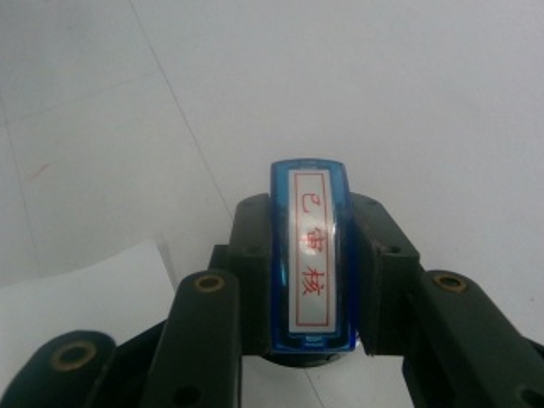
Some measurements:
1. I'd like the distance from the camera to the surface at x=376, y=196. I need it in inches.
7.5
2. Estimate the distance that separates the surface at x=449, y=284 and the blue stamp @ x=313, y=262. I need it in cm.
2.8
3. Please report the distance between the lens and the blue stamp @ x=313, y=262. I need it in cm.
8.3
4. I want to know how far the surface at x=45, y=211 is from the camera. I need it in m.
0.184
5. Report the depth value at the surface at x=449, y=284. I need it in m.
0.070
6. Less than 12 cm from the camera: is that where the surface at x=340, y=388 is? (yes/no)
No.
